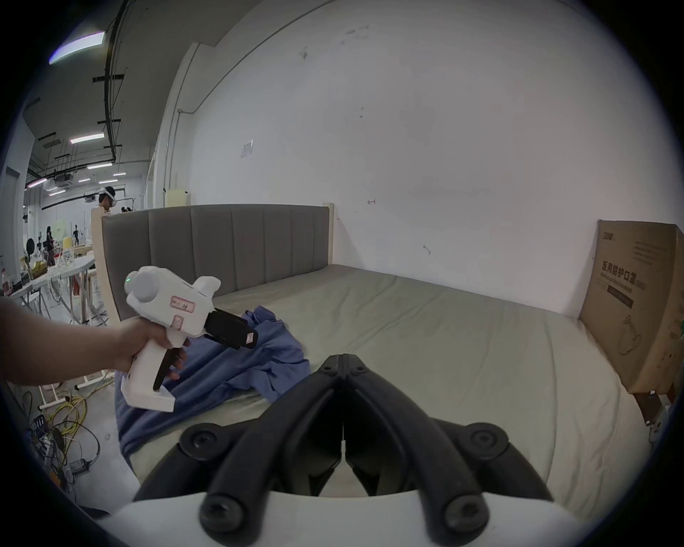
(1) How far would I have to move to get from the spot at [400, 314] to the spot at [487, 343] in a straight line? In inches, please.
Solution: about 11.3 inches
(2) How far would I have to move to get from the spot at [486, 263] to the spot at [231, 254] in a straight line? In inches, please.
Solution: about 43.9 inches
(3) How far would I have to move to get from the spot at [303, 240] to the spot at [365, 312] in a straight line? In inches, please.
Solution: about 22.2 inches
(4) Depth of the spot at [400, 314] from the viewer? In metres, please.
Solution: about 0.631 metres
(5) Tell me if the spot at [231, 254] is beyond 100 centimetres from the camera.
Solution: nope
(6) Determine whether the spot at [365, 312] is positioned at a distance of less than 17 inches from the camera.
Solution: nope
